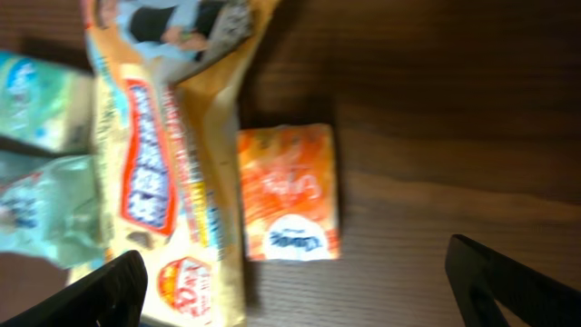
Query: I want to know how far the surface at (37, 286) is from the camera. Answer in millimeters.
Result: 219 mm.
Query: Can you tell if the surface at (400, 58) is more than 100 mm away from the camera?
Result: Yes.
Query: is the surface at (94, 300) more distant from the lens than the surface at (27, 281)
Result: No.
